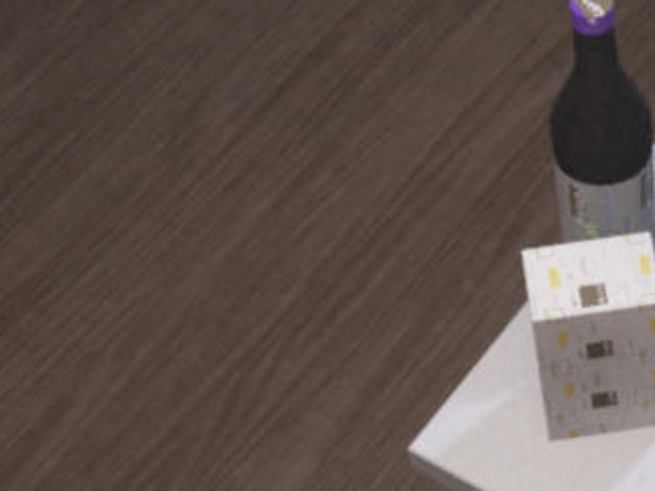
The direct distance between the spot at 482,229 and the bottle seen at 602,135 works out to 1.23 metres.
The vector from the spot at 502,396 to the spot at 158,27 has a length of 1.59 metres.
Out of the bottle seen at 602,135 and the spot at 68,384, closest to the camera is the bottle seen at 602,135.
